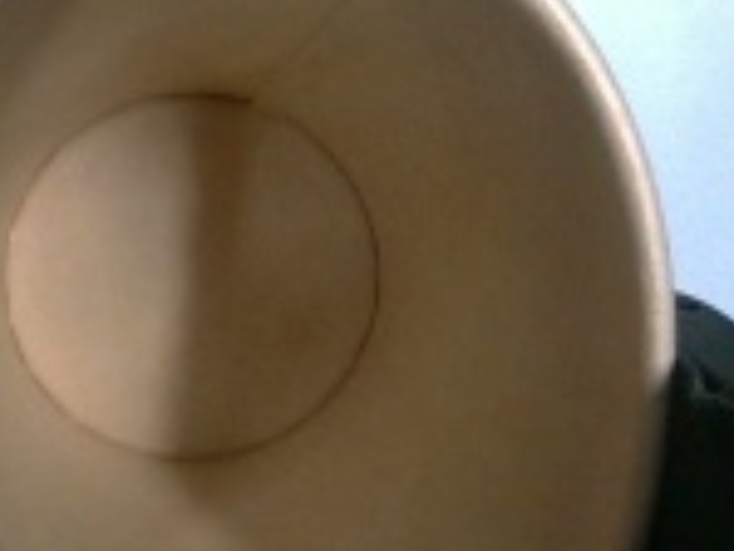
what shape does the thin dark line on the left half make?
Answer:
a circle
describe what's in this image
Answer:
A close-up, blurry view into a tan paper cup with a shadow across its bottom, with a pale blue area and something dark at the right edge.
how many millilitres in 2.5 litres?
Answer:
2.5 litres is 2500 millilitres.
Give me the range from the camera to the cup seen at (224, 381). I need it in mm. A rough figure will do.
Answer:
146
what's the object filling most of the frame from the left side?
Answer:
a paper cup, seen from inside
